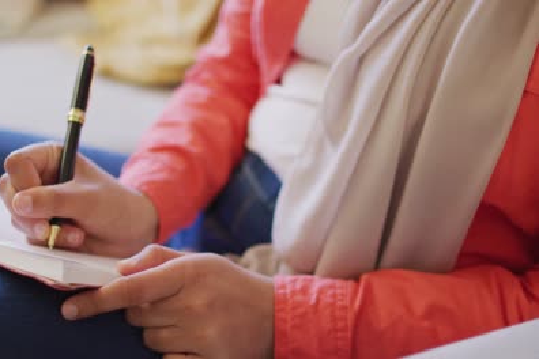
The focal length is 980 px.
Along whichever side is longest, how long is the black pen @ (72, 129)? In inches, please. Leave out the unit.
5.3
